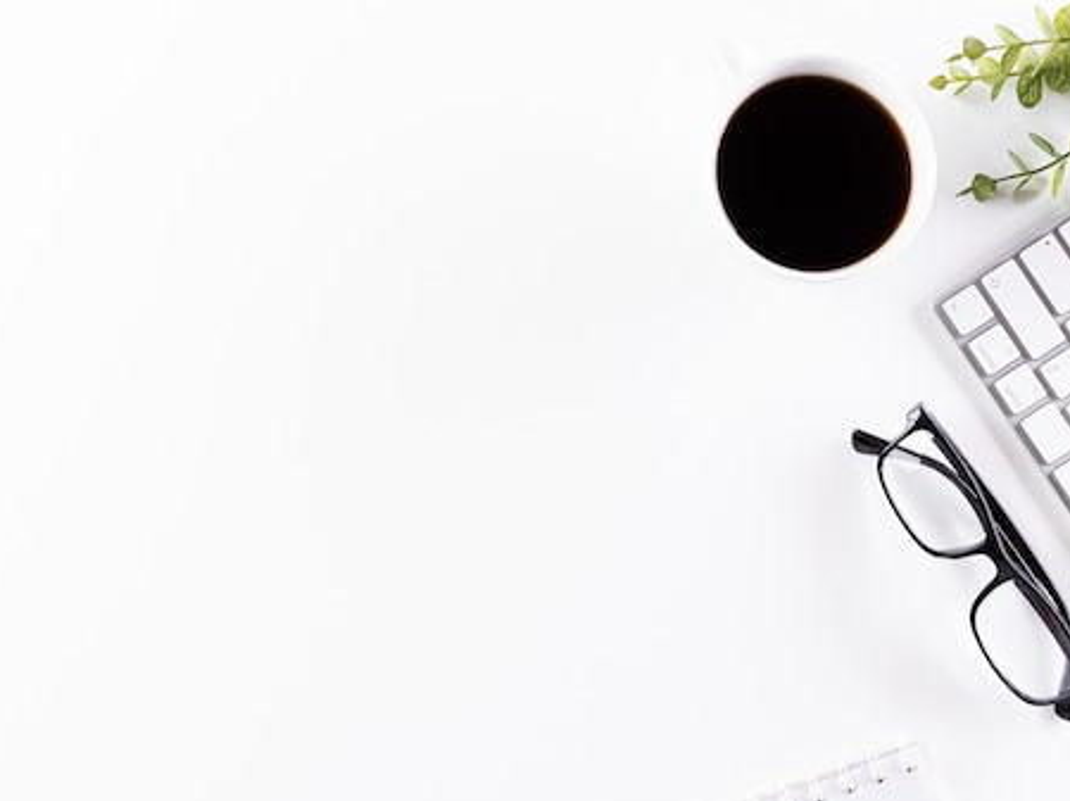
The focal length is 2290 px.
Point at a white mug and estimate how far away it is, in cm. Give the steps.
Location: (823, 165)
Opposite edges: (769, 65), (878, 262)
Span in pixels = sqrt((878 - 769)**2 + (262 - 65)**2) = 225 px
Actual span ~ 8.5 cm
Distance from the camera = focal length * actual span / span in pixels = 2290 * 8.5 / 225 = 86.5 cm
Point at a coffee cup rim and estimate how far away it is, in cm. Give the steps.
Location: (899, 117)
Opposite edges: (812, 53), (902, 250)
Span in pixels = sqrt((902 - 812)**2 + (250 - 53)**2) = 217 px
Actual span ~ 8.0 cm
Distance from the camera = focal length * actual span / span in pixels = 2290 * 8.0 / 217 = 84.4 cm
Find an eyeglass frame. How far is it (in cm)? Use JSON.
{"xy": [997, 552], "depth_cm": 90.1}
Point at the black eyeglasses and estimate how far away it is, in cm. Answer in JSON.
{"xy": [990, 533], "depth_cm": 90.0}
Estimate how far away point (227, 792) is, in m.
0.922
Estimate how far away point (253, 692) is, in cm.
92.2
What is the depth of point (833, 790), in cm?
90.9
